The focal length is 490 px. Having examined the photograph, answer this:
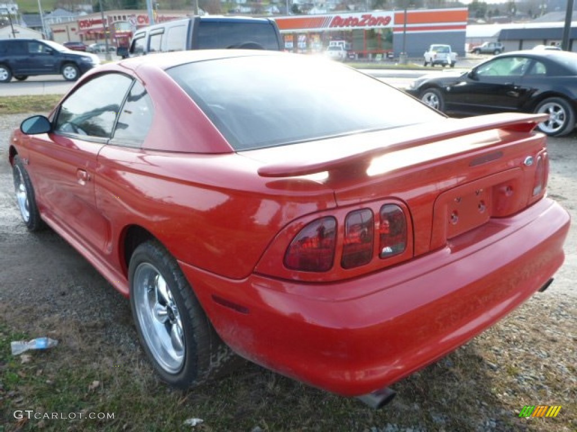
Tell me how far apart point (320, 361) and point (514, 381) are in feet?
4.11

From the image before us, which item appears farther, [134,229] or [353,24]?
[353,24]

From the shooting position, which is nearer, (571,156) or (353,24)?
(571,156)

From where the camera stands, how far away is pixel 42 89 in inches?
689

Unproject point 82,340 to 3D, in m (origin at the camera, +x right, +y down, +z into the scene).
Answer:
(-1.16, 0.70, 2.78)

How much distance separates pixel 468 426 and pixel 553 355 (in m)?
0.76

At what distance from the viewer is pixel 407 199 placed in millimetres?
1804

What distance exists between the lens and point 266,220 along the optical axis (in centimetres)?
174

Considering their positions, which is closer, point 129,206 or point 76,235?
point 129,206

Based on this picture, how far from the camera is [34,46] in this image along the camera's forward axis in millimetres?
19656

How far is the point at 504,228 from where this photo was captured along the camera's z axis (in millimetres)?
2180

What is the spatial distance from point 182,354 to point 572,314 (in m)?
2.29

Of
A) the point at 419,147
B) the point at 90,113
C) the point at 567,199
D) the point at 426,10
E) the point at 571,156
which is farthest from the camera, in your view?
the point at 426,10

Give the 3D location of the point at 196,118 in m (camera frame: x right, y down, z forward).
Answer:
(-0.41, -0.44, 2.22)

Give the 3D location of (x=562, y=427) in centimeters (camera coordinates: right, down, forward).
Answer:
(118, 92, 214)

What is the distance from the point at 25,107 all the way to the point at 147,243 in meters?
12.3

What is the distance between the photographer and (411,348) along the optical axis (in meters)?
1.76

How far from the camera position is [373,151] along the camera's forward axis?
1.66 m

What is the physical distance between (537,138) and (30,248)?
3.85 meters

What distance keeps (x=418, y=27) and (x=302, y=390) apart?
178ft

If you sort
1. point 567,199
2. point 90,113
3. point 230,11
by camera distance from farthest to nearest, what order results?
1. point 230,11
2. point 567,199
3. point 90,113

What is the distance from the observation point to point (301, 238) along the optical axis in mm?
1701

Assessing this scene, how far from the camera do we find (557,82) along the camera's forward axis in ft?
27.7
